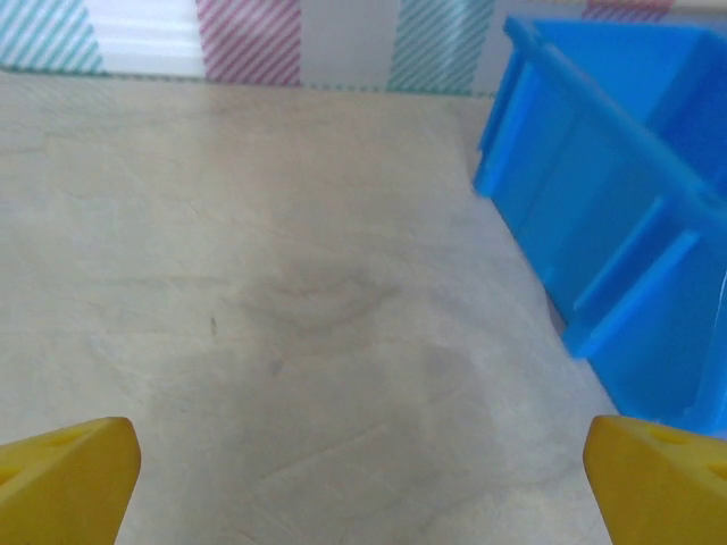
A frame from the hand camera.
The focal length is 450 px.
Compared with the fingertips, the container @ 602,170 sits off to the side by 11.8 cm to the right.
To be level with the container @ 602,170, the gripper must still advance 14.6 cm.
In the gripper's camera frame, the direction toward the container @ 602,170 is up.
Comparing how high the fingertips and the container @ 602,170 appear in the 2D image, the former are lower.
